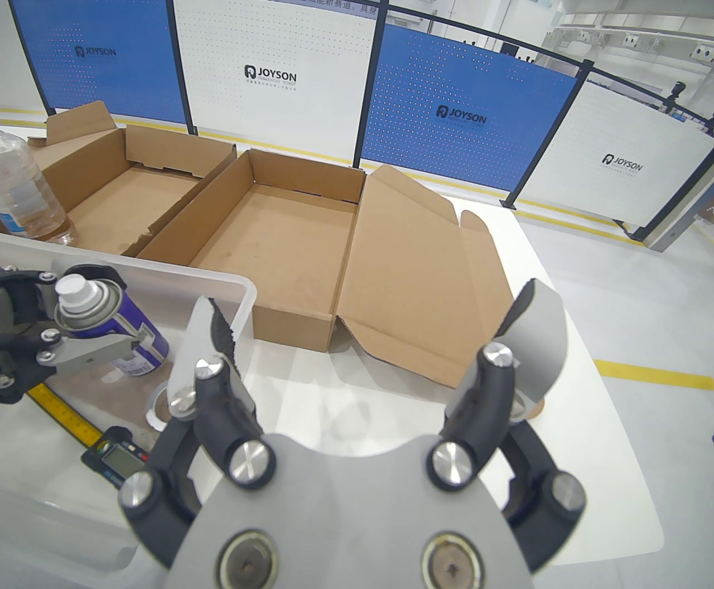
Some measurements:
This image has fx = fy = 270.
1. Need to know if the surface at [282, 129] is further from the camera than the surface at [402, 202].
yes
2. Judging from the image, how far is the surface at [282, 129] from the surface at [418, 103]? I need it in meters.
Estimated: 1.13m.
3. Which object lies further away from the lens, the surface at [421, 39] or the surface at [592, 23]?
The surface at [592, 23] is the more distant one.
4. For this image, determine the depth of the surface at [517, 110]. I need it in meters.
Roughly 1.91m.
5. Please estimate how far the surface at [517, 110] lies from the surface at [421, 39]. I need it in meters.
Straight line: 0.86m.
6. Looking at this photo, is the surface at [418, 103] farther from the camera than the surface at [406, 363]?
yes
